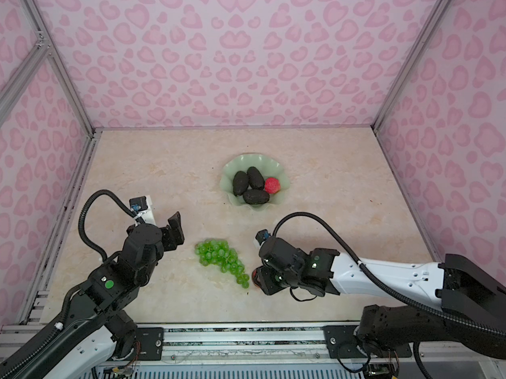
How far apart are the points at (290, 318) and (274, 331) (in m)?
0.054
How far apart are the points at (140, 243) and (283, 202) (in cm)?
57.4
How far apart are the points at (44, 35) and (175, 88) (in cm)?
44.0
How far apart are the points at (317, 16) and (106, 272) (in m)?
0.906
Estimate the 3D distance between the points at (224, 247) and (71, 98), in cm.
78.2
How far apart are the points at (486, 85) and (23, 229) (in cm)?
132.5
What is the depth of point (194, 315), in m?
0.801
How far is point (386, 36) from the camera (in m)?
0.967
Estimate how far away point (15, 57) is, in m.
0.839
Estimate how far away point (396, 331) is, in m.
0.585
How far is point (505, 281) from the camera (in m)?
0.728
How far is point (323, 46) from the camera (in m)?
0.999
